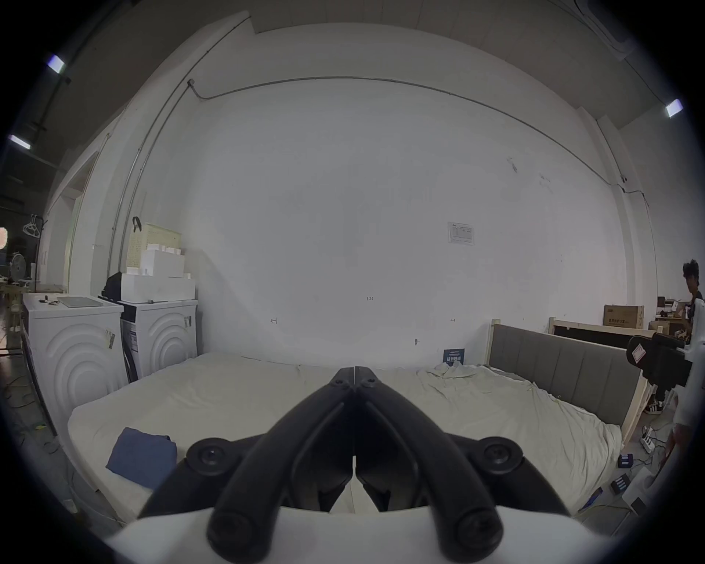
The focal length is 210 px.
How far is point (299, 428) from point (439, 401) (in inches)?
38.98

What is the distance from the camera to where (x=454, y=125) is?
57.60 inches

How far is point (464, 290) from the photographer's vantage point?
4.532ft

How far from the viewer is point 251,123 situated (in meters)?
1.439

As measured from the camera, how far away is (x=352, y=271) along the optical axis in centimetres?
137.7

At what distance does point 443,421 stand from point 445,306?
87.2 centimetres

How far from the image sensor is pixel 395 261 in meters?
1.385

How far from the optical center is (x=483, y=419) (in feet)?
1.994

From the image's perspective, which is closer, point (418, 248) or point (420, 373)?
point (420, 373)

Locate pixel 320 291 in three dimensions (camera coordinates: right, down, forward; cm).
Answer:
(-21.1, 5.7, 136.7)

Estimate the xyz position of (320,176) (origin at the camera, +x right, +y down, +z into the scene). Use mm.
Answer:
(-240, -789, 1411)

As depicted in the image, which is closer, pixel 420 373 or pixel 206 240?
pixel 420 373

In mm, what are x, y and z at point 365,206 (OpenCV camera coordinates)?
(87, -538, 1403)

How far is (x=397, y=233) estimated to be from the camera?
1.396m

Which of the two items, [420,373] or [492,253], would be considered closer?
[420,373]

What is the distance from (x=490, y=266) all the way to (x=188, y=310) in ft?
7.334

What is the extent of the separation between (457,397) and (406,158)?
1646 mm

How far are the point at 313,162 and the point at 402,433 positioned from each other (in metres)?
1.700

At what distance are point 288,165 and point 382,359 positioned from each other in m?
1.599

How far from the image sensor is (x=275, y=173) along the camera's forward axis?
141.1 centimetres

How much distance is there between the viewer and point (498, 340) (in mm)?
1186
